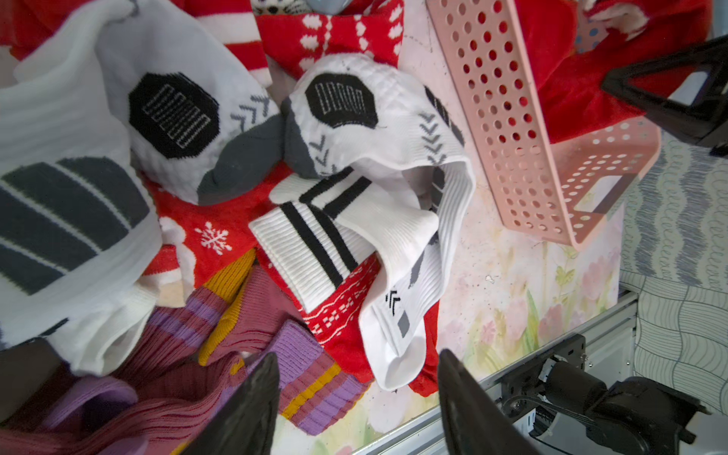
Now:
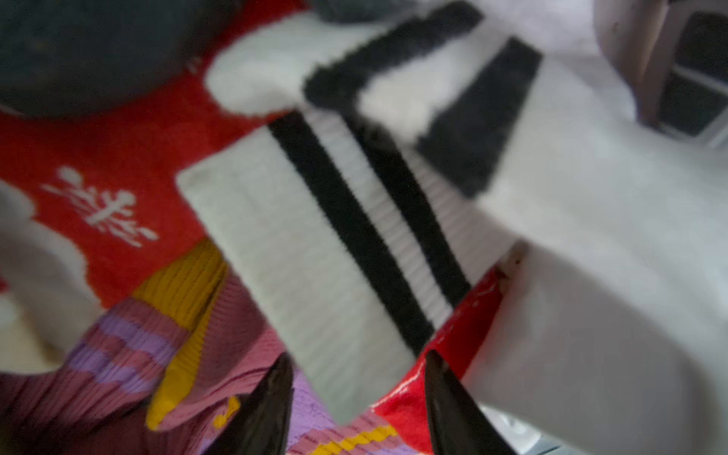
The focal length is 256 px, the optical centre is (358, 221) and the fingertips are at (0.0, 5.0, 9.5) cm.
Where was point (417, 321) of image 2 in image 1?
[335, 274]
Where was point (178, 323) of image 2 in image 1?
[224, 299]
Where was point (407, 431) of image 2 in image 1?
[344, 359]
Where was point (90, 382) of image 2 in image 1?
[170, 338]
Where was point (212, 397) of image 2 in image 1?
[233, 345]
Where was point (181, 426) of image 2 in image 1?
[217, 363]
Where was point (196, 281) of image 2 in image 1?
[236, 276]
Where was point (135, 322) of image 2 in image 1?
[201, 300]
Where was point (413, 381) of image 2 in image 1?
[344, 328]
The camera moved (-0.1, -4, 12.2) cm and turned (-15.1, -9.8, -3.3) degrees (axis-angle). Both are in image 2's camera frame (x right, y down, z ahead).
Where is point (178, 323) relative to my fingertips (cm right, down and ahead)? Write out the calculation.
Match in image 1: (224, 299)
Lens distortion: small
With the camera's turn undone = (224, 299) rotated by (15.1, 9.8, 3.3) degrees = (278, 221)
Parallax in y = 221 - 323 = -102 px
Pixels from centre = 221 - 221 = 0 px
Depth = (focal length * move down - pixels from centre * move ahead) / parallax = (256 * (-4) - 0 * 12.2) / (-102) = (-1024 - 0) / (-102) = -1024 / (-102) = 10.0 cm
Right of the camera: about -7.1 cm
Down from the camera: about 3.7 cm
From the fingertips = (right, down, depth) - fingertips = (-7.1, 3.7, 10.0) - (0.0, 5.0, 9.5) = (-7.1, -1.3, 0.5) cm
Would closing now pinch that exact spot? no
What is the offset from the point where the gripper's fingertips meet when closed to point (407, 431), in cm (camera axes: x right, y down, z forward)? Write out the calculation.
Match in image 1: (344, 359)
Lens distortion: small
With the camera's turn undone = (344, 359) rotated by (15.1, 9.8, 3.3) degrees = (382, 282)
Parallax in y = 282 - 431 = -149 px
Pixels from centre = 282 - 221 = 61 px
Depth = (focal length * move down - pixels from centre * move ahead) / parallax = (256 * (-4) - 61 * 12.2) / (-149) = (-1024 - 744.2) / (-149) = -1768.2 / (-149) = 11.9 cm
Right of the camera: about 2.3 cm
Down from the camera: about 9.2 cm
From the fingertips = (right, down, depth) - fingertips = (2.3, 9.2, 11.9) - (0.0, 5.0, 9.5) = (2.3, 4.2, 2.4) cm
Would closing now pinch that exact spot? no
